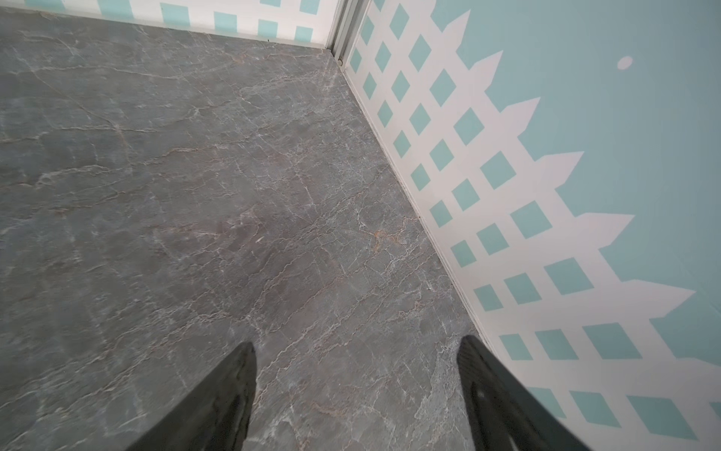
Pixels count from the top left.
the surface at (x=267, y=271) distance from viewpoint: 22.5 centimetres
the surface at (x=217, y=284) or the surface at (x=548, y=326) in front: the surface at (x=217, y=284)
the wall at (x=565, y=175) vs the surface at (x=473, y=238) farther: the surface at (x=473, y=238)
